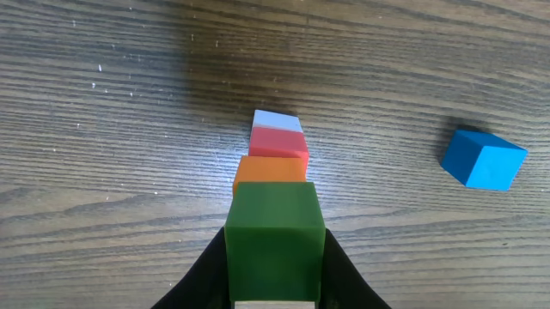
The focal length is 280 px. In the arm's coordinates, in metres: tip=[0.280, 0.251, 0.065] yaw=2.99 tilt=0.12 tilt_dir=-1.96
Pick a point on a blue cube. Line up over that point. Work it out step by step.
Blue cube: at (483, 160)
Spot straight below the gripper: (274, 243)
Gap right in the image: about 0.115 m
Gap up in the image: about 0.009 m
Image right, in the arm's axes = (cos(yaw), sin(yaw)) = (cos(2.99), sin(2.99)) = (-0.989, 0.151)
Image up, in the arm's axes = (-sin(yaw), cos(yaw)) = (-0.151, -0.989)
Move = gap right * image right + gap up * image up = 0.115 * (-0.989, 0.151) + 0.009 * (-0.151, -0.989) = (-0.115, 0.008) m
New position = tip + move = (0.280, 0.251) + (-0.115, 0.008) = (0.165, 0.259) m
Length of the move = sqrt((-0.115)^2 + 0.008^2) = 0.115 m
Lined up before moving (within 0.02 m)? 0.115 >= 0.02, so no
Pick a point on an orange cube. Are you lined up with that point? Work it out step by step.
Orange cube: at (271, 168)
Spot straight below the gripper: (274, 243)
Gap right in the image: about -0.001 m
Gap up in the image: about 0.023 m
Image right, in the arm's axes = (cos(yaw), sin(yaw)) = (cos(2.99), sin(2.99)) = (-0.989, 0.151)
Image up, in the arm's axes = (-sin(yaw), cos(yaw)) = (-0.151, -0.989)
Move = gap right * image right + gap up * image up = -0.001 * (-0.989, 0.151) + 0.023 * (-0.151, -0.989) = (-0.002, -0.023) m
New position = tip + move = (0.280, 0.251) + (-0.002, -0.023) = (0.278, 0.228) m
Length of the move = sqrt((-0.002)^2 + (-0.023)^2) = 0.023 m
Lined up (within 0.02 m)? 0.023 >= 0.02, so no
